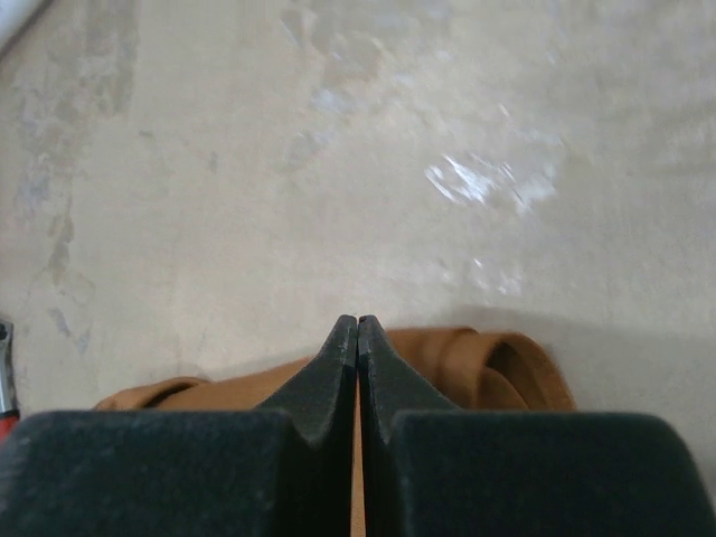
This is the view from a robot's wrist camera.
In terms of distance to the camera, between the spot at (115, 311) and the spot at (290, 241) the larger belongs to the spot at (115, 311).
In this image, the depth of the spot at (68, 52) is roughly 0.352 meters.
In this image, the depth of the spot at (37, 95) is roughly 0.388 meters.
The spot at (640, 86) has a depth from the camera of 0.133 meters.
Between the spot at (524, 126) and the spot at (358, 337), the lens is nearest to the spot at (358, 337).
